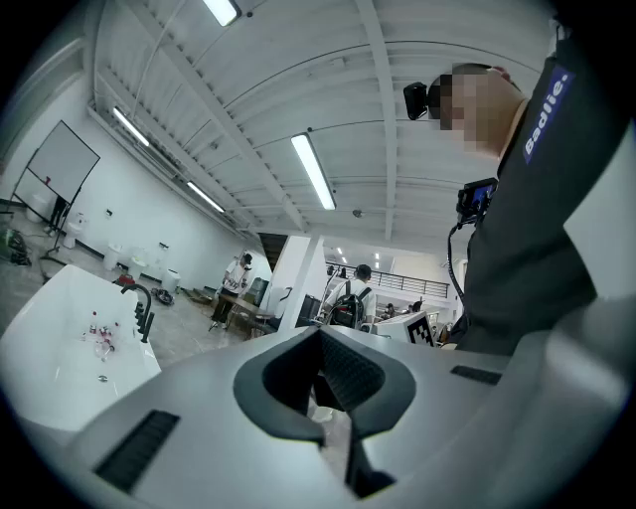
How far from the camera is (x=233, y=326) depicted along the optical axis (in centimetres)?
322.1

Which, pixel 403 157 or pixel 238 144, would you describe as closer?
pixel 403 157

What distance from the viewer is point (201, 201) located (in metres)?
4.014

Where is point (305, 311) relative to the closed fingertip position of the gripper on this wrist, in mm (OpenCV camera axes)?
(-379, 1571, 3956)

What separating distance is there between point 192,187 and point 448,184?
196.32 inches

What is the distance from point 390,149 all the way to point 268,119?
1554 millimetres

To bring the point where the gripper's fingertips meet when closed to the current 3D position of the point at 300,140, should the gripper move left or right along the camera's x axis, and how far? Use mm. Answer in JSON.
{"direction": "left", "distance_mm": 205}

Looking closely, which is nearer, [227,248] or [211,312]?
[211,312]

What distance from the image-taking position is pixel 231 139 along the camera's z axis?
1673mm

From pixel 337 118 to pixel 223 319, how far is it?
4.100 metres

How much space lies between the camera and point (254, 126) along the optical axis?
1.635m

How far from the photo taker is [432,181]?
160.4cm

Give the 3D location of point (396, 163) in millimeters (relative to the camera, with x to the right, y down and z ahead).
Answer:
(867, -1020, 1426)

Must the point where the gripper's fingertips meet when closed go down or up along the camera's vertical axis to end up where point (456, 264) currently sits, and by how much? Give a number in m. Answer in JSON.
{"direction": "down", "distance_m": 0.434}

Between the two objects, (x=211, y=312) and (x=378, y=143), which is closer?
(x=378, y=143)

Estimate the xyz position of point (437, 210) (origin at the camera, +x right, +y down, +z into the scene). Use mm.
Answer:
(1904, -705, 1986)

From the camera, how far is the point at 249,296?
14.880ft

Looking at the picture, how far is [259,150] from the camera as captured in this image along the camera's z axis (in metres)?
2.040

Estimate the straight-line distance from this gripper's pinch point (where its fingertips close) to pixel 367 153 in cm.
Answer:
210.0

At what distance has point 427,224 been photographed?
2.357m

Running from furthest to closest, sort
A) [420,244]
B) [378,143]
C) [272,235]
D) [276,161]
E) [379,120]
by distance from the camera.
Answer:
[272,235], [420,244], [276,161], [378,143], [379,120]

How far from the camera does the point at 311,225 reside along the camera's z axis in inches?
149.26

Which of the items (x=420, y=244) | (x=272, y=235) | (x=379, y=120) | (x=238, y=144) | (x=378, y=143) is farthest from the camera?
(x=272, y=235)

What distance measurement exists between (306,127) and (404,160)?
128.1 centimetres

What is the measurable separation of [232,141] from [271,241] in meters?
3.365

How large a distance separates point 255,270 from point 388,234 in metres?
4.947

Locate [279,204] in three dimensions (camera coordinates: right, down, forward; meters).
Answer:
(-0.895, -1.149, 3.291)
